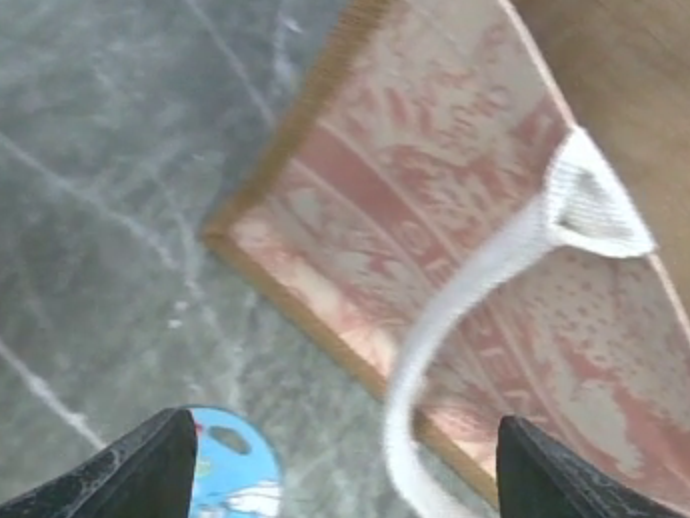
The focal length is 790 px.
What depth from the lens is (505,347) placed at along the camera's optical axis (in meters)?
0.32

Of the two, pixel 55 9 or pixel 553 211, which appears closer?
pixel 553 211

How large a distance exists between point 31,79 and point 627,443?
0.34 meters

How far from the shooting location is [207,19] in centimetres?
47.8

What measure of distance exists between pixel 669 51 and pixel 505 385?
16.1 cm

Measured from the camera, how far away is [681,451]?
0.811ft

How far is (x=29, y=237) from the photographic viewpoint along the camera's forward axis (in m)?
0.39

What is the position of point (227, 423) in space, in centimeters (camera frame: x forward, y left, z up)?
(39.1, 6.0, -8.3)

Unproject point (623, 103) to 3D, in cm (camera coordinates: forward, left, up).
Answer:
(37.5, -13.1, 7.3)

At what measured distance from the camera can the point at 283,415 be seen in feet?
1.33

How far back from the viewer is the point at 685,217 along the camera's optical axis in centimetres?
40.0

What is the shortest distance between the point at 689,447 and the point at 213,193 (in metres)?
0.28

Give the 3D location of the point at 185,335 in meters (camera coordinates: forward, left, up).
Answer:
(0.403, 0.082, -0.040)

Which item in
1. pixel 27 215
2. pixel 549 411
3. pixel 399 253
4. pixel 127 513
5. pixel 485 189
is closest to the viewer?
pixel 127 513

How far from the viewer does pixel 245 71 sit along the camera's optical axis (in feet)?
1.55

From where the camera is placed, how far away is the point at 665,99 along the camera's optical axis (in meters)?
0.36

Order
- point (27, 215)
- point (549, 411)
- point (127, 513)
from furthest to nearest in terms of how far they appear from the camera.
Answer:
point (27, 215) > point (549, 411) > point (127, 513)

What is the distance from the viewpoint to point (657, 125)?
1.227ft

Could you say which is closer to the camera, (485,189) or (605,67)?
(485,189)

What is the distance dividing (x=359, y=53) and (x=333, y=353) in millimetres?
201

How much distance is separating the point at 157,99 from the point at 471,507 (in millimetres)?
287

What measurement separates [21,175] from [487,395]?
256 millimetres

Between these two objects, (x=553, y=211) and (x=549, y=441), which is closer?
(x=549, y=441)
